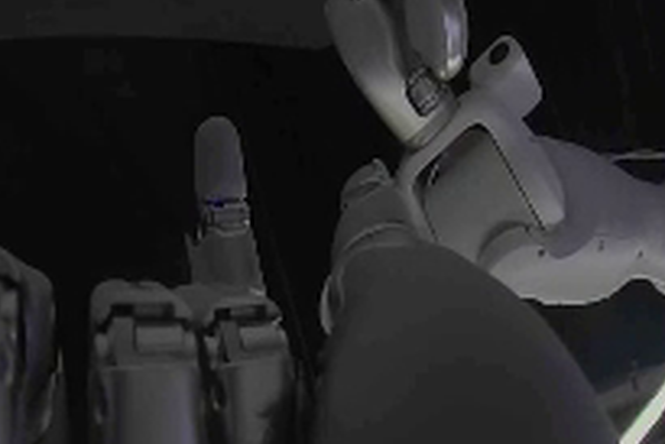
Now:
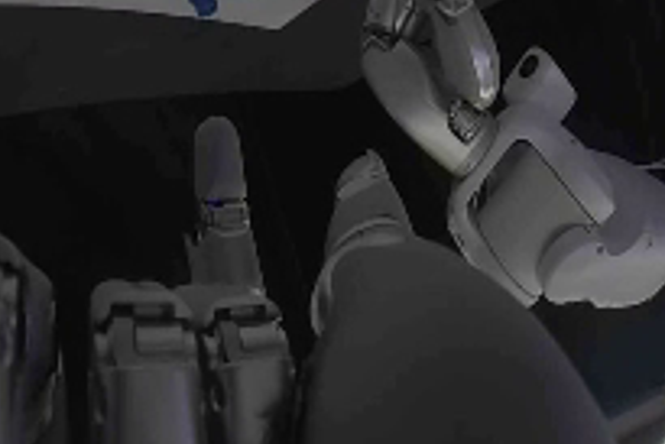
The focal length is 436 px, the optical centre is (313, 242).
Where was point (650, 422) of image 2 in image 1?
[613, 411]
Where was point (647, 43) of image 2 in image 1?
[629, 33]
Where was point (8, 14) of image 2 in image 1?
out of view
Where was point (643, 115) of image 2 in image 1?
[622, 103]
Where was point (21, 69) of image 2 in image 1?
out of view
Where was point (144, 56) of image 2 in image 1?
out of view
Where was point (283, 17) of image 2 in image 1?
out of view
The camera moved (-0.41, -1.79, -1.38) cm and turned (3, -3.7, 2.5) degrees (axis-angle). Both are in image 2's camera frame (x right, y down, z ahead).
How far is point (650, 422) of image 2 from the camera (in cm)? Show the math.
In image 1: (613, 411)
Lens distortion: too large to triangulate
Estimated depth: about 176.3 cm
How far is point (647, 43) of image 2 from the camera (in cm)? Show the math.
In image 1: (629, 33)
Lens distortion: too large to triangulate
Estimated depth: about 110.0 cm
